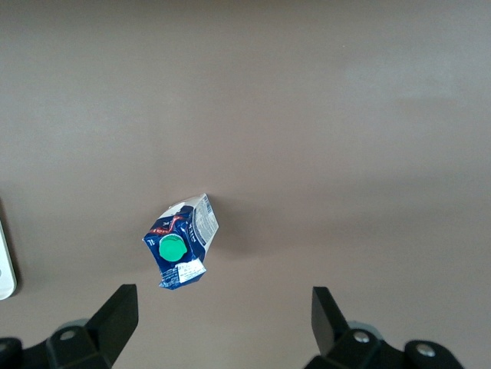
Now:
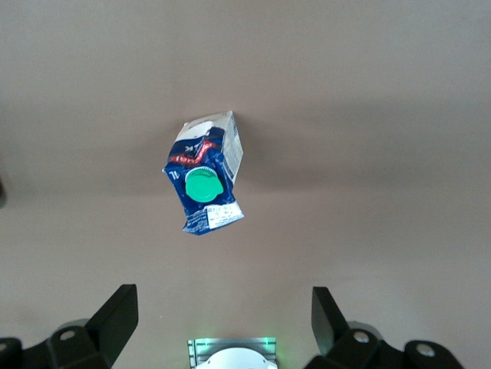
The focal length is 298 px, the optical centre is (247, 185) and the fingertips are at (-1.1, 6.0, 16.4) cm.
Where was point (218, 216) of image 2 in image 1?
[186, 272]
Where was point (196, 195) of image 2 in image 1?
[168, 256]
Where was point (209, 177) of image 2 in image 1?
[175, 240]
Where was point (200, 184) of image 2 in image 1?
[170, 246]
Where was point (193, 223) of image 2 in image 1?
[167, 279]
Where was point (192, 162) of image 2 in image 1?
[165, 232]
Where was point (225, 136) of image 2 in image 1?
[197, 212]
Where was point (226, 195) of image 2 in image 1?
[190, 254]
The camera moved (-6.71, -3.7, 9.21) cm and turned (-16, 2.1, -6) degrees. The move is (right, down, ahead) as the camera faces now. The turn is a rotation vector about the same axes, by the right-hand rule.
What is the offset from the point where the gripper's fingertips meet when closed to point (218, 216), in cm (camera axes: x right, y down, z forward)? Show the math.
Match in image 1: (186, 272)
Lens distortion: small
With the camera's turn undone = (186, 272) rotated by (16, -2.1, 6) degrees = (173, 180)
Parallax in x = 173 - 218 = -45 px
Pixels from centre = 173 - 247 = -74 px
Depth = (focal length * move right - pixels from centre * move ahead) / parallax = (298 * (-6.71) - (-74) * 9.21) / (-45) = (-1999.58 - (-681.54)) / (-45) = -1318.04 / (-45) = 29.3 cm
Right of the camera = (x - centre x) * depth / focal length = (218 - 247) * 29.3 / 298 = -2.9 cm
Down from the camera = (y - centre y) * depth / focal length = (216 - 185) * 29.3 / 298 = 3.0 cm
From the fingertips = (right, down, depth) - fingertips = (-2.9, 3.0, 29.3) - (-1.1, 6.0, 16.4) = (-1.8, -3.0, 12.9) cm
Between the fingers? no
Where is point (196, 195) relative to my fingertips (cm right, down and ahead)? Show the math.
Match in image 1: (168, 256)
Lens distortion: small
With the camera's turn undone = (168, 256) rotated by (16, -2.1, 6) degrees = (155, 163)
Parallax in x = 155 - 196 = -41 px
Pixels from centre = 155 - 247 = -92 px
Depth = (focal length * move right - pixels from centre * move ahead) / parallax = (298 * (-6.71) - (-92) * 9.21) / (-41) = (-1999.58 - (-847.32)) / (-41) = -1152.26 / (-41) = 28.1 cm
Right of the camera = (x - centre x) * depth / focal length = (196 - 247) * 28.1 / 298 = -4.8 cm
Down from the camera = (y - centre y) * depth / focal length = (195 - 185) * 28.1 / 298 = 0.9 cm
From the fingertips = (right, down, depth) - fingertips = (-4.8, 0.9, 28.1) - (-1.1, 6.0, 16.4) = (-3.7, -5.1, 11.7) cm
Between the fingers? no
